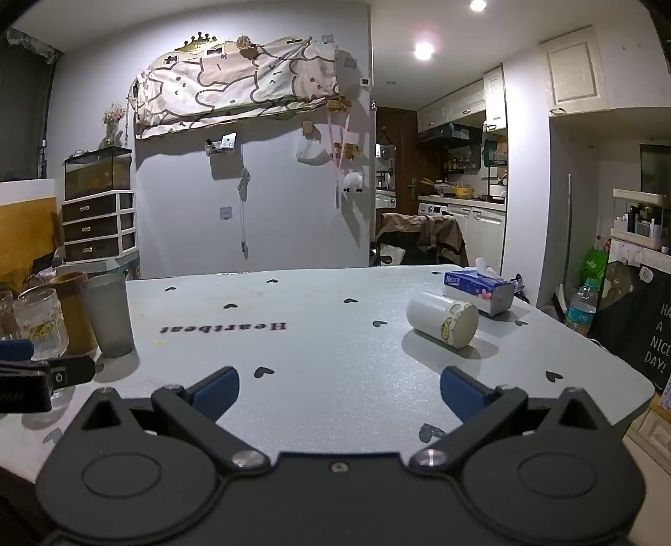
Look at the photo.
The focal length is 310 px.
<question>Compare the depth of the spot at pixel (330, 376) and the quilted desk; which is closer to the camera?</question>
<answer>Quilted desk not found.</answer>
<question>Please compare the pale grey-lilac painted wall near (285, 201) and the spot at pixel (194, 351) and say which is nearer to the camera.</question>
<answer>spot at pixel (194, 351)</answer>
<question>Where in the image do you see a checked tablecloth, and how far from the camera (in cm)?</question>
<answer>Not visible.</answer>
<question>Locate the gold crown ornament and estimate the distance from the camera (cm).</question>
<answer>(200, 42), 100 cm</answer>
